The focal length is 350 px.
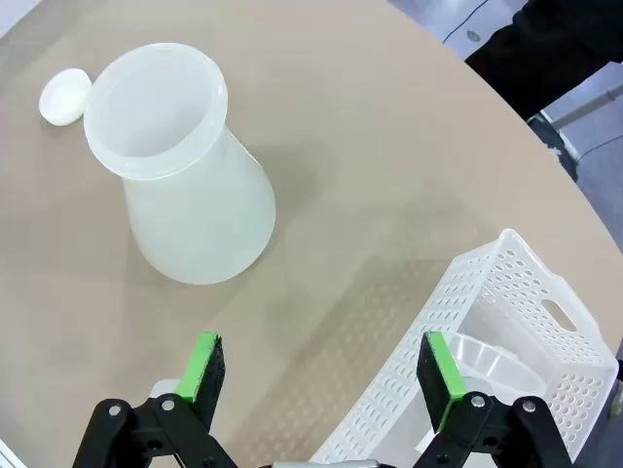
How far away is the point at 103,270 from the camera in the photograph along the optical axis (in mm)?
238

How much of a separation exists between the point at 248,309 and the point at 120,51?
262 millimetres

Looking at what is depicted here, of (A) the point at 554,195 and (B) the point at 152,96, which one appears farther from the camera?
(A) the point at 554,195

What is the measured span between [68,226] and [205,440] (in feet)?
0.780

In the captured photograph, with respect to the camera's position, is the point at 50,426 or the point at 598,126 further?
the point at 598,126

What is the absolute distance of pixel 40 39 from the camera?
247 mm

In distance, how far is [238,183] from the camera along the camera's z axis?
0.168 m

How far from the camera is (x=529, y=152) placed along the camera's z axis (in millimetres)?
323

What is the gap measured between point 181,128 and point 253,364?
0.197 meters

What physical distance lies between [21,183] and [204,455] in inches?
11.61

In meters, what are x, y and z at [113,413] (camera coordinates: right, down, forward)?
(-0.059, 0.051, 0.084)

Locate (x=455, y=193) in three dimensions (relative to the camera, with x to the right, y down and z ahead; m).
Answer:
(0.127, -0.041, 0.298)

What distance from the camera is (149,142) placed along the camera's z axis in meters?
0.095

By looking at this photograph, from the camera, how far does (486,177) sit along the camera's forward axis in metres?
0.307

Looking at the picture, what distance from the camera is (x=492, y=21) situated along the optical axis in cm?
149.9

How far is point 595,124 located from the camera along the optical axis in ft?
5.144

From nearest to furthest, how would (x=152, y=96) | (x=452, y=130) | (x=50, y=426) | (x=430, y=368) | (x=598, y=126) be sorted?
(x=152, y=96), (x=430, y=368), (x=50, y=426), (x=452, y=130), (x=598, y=126)

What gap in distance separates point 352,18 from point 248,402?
361mm

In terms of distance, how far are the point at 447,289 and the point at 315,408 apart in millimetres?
136

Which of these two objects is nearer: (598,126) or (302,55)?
(302,55)

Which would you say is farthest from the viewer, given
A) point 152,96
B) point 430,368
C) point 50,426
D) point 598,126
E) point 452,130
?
point 598,126

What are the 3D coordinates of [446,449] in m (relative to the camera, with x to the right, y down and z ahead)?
(0.034, 0.054, 0.075)

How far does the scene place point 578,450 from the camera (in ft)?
0.686
